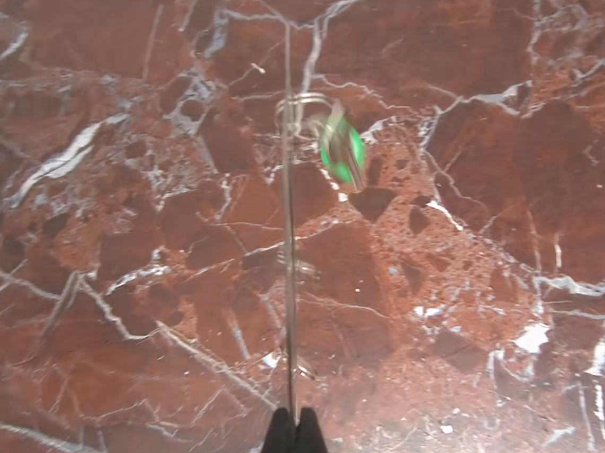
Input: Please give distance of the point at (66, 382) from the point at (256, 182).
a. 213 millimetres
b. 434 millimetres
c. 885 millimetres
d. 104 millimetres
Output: a
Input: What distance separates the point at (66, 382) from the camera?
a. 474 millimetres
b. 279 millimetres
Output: b
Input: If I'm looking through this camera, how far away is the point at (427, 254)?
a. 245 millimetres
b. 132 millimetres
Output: a
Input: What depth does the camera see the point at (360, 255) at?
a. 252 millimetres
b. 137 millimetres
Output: a
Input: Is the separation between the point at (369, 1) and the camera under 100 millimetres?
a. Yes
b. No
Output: b
